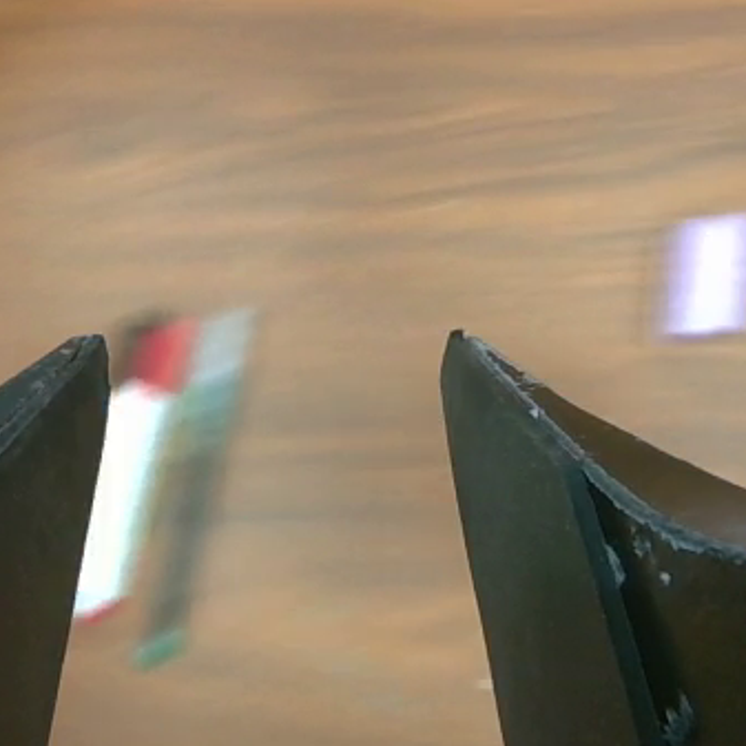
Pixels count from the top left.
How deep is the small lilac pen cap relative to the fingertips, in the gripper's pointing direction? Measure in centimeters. 11.4
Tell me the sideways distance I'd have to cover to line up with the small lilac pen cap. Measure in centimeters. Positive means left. -15.5
